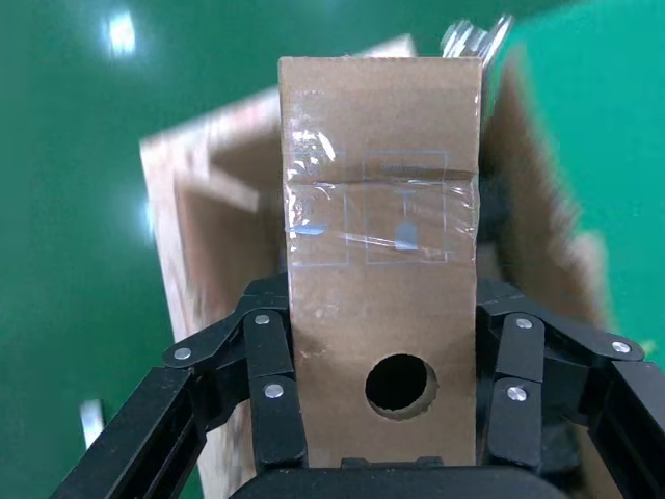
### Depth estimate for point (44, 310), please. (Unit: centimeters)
About 64.9cm.

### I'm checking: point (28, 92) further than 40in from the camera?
no

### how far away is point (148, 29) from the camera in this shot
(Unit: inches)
Somewhere near 24.7in.

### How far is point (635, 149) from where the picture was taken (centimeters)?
Depth: 47.5cm.

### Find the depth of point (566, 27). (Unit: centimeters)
I'd say 49.4cm.

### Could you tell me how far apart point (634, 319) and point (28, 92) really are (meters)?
That's roughly 0.846m.

